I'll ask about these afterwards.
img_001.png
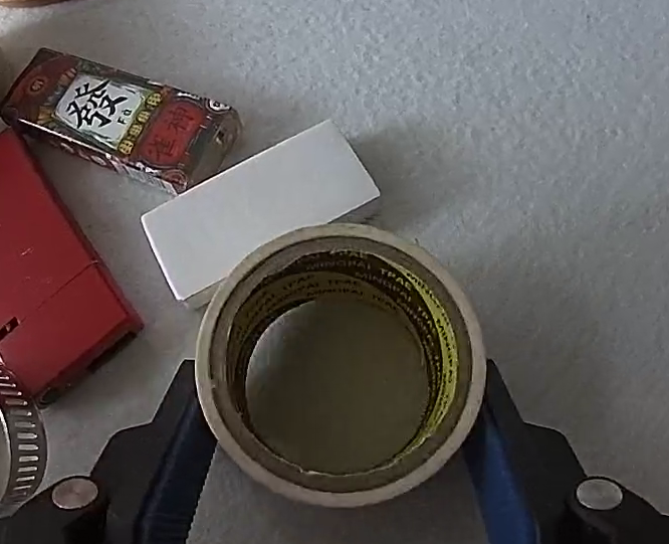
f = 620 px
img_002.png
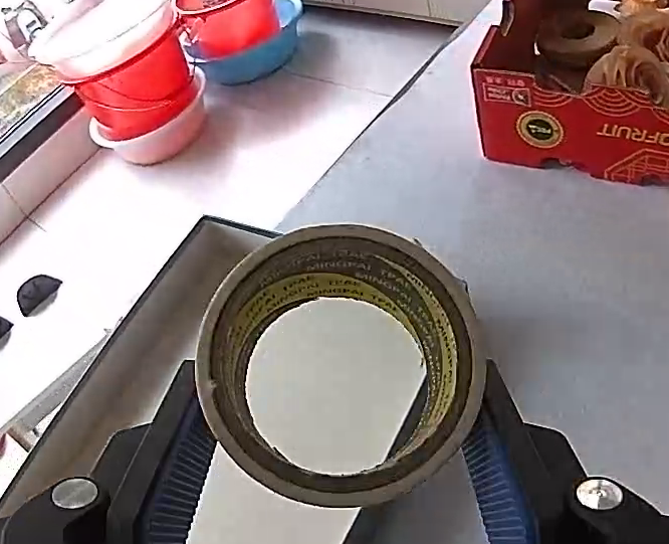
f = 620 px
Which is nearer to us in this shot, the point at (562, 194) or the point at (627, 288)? point at (627, 288)
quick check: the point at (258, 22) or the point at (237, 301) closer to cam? point at (237, 301)
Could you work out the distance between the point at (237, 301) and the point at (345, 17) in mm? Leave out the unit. 1740
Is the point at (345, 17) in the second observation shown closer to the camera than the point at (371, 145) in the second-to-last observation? No
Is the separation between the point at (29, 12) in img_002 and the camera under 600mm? No
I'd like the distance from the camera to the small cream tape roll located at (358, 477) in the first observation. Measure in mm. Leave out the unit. 95
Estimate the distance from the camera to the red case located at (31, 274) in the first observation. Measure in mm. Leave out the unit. 130
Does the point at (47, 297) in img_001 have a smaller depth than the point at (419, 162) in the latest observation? Yes
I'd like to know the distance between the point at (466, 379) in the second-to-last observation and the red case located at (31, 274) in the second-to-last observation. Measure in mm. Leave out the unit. 97
